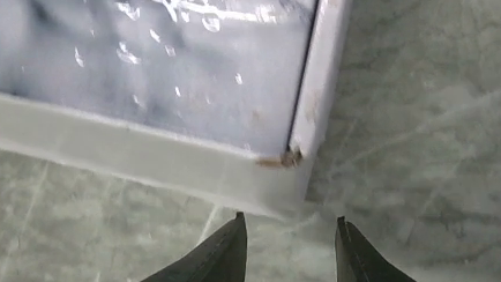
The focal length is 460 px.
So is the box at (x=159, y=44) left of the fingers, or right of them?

left

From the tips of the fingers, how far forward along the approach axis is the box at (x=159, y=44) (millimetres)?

roughly 18 mm

